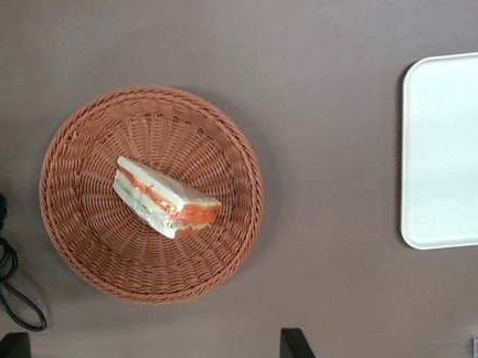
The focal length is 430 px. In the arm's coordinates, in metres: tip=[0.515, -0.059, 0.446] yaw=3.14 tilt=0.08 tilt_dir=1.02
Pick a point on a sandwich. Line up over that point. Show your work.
Sandwich: at (166, 200)
Where the gripper would land: (214, 158)
Offset right in the picture ≈ -0.053 m
Offset up in the picture ≈ -0.033 m
Picture right, in the arm's axes = (cos(yaw), sin(yaw)) = (cos(3.14), sin(3.14)) = (-1.000, 0.002)
Picture up, in the arm's axes = (-sin(yaw), cos(yaw)) = (-0.002, -1.000)
Move = offset right * picture right + offset up * picture up = -0.053 * (-1.000, 0.002) + (-0.033) * (-0.002, -1.000) = (0.053, 0.033) m
Goal = tip + move = (0.515, -0.059) + (0.053, 0.033) = (0.568, -0.026) m
Distance to move = sqrt(0.053^2 + 0.033^2) = 0.062 m
Lined up before the move (within 0.02 m)? 0.062 >= 0.02, so no
